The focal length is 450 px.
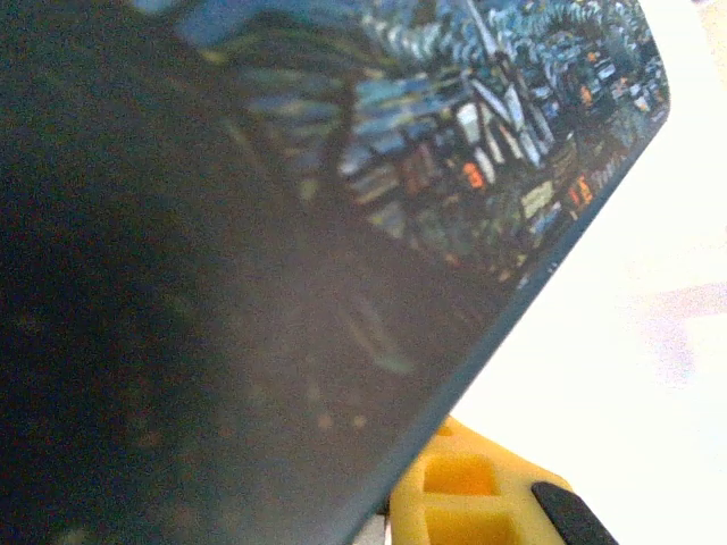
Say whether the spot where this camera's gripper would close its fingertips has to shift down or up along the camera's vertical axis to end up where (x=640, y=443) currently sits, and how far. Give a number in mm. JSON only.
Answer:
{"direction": "down", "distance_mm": 49}

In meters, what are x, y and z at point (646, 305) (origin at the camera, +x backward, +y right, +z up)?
(-0.254, 0.162, -0.021)

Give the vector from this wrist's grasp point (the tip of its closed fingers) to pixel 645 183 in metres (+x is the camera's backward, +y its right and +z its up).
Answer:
(-0.206, 0.188, 0.093)

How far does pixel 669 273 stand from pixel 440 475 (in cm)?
29.1

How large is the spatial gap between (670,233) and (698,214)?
81 millimetres

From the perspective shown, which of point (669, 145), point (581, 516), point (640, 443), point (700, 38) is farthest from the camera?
point (700, 38)

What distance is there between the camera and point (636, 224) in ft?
0.894

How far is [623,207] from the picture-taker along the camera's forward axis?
26.6 centimetres

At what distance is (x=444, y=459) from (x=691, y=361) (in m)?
0.285

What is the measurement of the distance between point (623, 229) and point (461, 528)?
0.248 meters

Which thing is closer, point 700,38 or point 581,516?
point 581,516

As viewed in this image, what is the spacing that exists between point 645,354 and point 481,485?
219mm

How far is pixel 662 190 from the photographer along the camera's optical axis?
320 millimetres

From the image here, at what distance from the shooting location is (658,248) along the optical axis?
0.941 ft

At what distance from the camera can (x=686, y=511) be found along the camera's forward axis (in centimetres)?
22.7

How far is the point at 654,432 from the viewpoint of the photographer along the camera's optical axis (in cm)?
22.5

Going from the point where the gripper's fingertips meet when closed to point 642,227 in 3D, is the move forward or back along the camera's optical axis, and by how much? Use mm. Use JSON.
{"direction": "forward", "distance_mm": 184}

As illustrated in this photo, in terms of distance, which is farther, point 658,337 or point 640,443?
point 658,337

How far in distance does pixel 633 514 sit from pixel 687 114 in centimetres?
38.4

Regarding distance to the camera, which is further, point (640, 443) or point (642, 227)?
point (642, 227)

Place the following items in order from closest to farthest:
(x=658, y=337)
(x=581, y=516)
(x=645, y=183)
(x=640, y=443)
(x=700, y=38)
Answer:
1. (x=581, y=516)
2. (x=640, y=443)
3. (x=658, y=337)
4. (x=645, y=183)
5. (x=700, y=38)

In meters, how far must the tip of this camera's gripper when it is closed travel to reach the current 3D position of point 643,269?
0.240

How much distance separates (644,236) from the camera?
0.276 meters

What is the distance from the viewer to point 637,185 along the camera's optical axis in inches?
11.37

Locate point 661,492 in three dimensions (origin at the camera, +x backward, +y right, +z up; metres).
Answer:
(-0.215, 0.144, -0.108)

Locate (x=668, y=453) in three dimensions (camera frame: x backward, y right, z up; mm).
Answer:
(-229, 157, -95)

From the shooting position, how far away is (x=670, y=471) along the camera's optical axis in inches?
8.90
